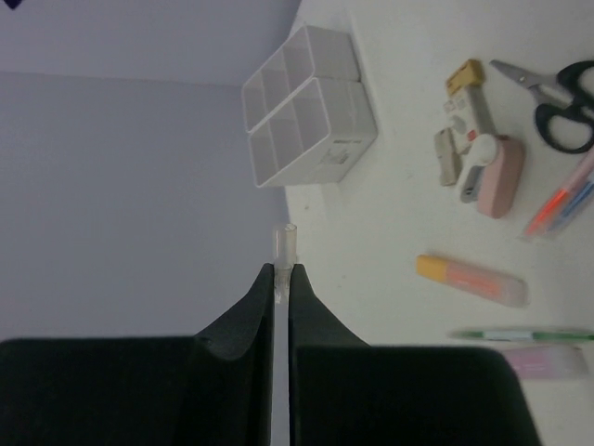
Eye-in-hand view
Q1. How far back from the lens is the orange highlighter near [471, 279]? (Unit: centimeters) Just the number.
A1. 32.5

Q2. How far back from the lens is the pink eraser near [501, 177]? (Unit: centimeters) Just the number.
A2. 28.2

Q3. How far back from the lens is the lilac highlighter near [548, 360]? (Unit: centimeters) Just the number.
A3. 26.7

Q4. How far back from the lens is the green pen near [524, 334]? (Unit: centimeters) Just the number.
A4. 28.6

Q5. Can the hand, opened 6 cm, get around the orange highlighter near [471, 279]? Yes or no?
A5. Yes

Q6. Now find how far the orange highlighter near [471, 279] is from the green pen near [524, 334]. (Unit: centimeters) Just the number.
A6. 6.0

